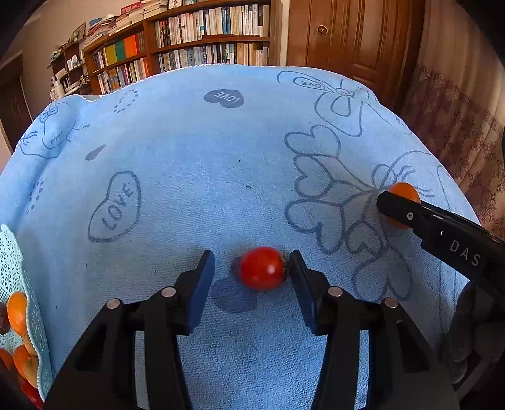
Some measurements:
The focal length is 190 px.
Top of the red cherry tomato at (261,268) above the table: 20 mm
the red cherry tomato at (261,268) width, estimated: 25 mm
